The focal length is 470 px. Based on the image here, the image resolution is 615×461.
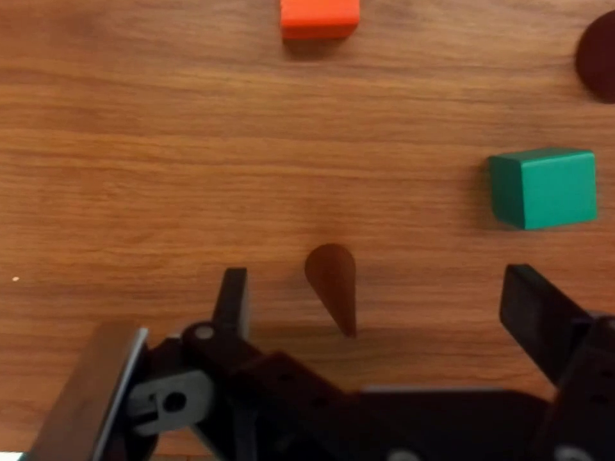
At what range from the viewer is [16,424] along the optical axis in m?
0.245

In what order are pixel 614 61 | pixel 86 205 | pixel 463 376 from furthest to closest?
pixel 463 376 → pixel 86 205 → pixel 614 61

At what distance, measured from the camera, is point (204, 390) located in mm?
105

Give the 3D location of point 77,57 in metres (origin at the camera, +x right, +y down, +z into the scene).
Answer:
(-0.102, -0.077, 0.207)

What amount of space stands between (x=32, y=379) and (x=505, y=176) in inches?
9.84

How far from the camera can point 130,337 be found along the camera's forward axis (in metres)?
0.109

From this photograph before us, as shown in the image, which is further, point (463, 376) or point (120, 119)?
point (463, 376)

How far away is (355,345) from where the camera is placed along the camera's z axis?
0.237 m

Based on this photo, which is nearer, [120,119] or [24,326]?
[120,119]

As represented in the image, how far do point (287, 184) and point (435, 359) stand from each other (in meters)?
0.116

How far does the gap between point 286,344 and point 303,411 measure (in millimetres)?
159

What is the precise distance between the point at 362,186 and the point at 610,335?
129 mm

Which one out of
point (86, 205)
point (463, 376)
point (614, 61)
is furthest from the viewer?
point (463, 376)

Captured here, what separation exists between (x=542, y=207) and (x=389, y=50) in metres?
0.094

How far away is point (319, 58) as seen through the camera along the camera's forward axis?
0.209 meters

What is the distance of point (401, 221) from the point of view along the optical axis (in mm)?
225

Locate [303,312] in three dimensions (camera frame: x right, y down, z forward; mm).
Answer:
(-2, 41, 233)

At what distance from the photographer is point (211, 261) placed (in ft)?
0.745

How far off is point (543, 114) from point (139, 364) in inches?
7.89

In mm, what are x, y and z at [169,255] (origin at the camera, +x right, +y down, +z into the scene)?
(-67, 12, 226)

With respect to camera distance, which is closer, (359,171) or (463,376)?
(359,171)

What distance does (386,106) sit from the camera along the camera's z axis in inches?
8.41

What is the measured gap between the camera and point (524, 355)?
0.786ft
